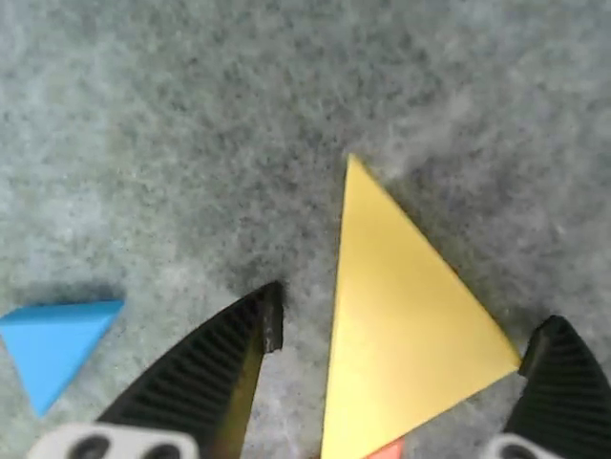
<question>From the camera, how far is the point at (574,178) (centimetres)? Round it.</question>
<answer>10 centimetres.</answer>
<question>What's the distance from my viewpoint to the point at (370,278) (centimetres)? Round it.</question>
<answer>11 centimetres.</answer>
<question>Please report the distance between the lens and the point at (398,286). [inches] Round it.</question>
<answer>4 inches.</answer>
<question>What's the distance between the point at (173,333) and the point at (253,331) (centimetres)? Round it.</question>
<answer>4 centimetres.</answer>
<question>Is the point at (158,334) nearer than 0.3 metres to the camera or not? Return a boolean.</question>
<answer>True</answer>
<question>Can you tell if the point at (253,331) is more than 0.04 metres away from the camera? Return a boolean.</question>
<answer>True</answer>
